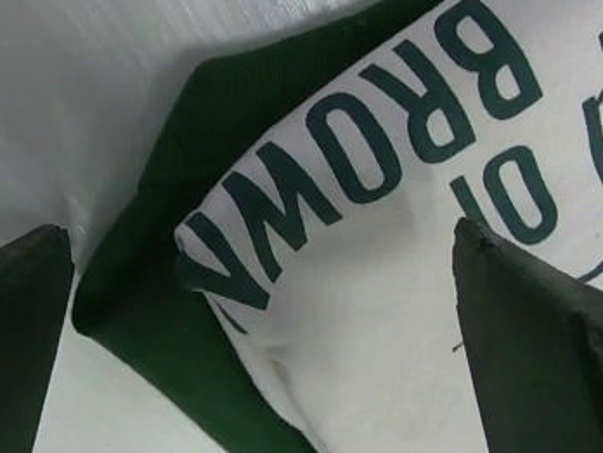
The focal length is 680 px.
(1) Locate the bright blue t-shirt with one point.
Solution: No bright blue t-shirt in this image.
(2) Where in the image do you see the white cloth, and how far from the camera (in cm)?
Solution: (416, 327), 17.5 centimeters
